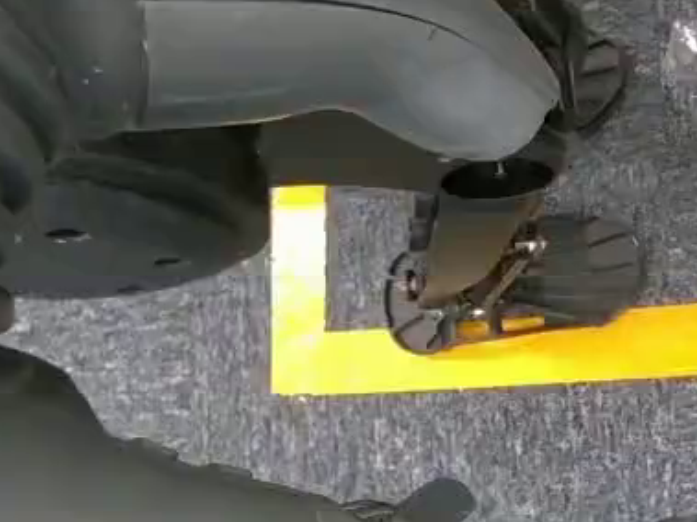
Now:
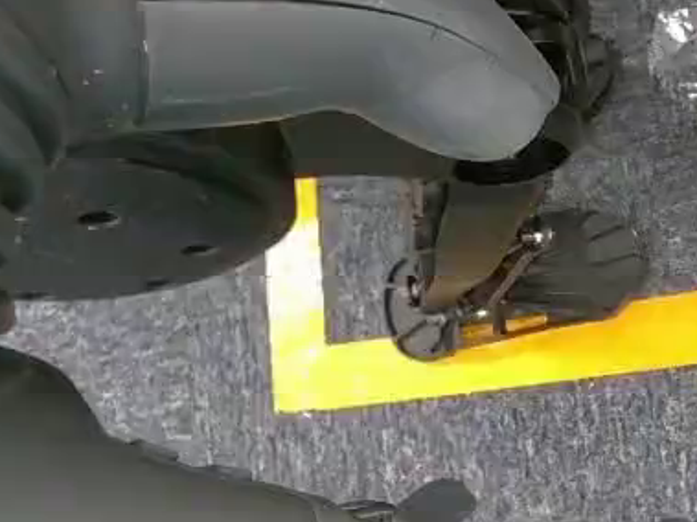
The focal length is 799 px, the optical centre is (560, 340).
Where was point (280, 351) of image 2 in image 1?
[280, 335]
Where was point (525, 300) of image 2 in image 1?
[522, 301]
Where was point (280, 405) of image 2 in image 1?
[277, 387]
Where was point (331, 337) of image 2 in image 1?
[331, 324]
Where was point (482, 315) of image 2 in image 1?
[478, 313]
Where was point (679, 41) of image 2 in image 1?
[693, 52]
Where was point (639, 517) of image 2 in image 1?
out of view
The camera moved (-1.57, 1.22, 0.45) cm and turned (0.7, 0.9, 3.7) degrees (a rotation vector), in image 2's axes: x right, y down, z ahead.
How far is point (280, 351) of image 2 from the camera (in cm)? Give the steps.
In image 1: (280, 335)
Lens distortion: small
Without the rotation = (280, 335) rotated by (-0.7, -0.9, -3.7) degrees = (266, 363)
Parallax in x = 266 - 280 = -14 px
Pixels from centre = 266 - 560 = -294 px
Depth = (focal length * move right - pixels from centre * move ahead) / parallax = (799 * (-1.57) - (-294) * 0.45) / (-14) = (-1254.43 - (-132.3)) / (-14) = -1122.13 / (-14) = 80.2 cm
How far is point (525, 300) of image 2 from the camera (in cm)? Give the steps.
In image 1: (522, 301)
Lens distortion: small
Without the rotation = (522, 301) rotated by (-0.7, -0.9, -3.7) degrees = (507, 314)
Parallax in x = 507 - 525 = -18 px
Pixels from centre = 507 - 560 = -53 px
Depth = (focal length * move right - pixels from centre * move ahead) / parallax = (799 * (-1.57) - (-53) * 0.45) / (-18) = (-1254.43 - (-23.85)) / (-18) = -1230.58 / (-18) = 68.4 cm
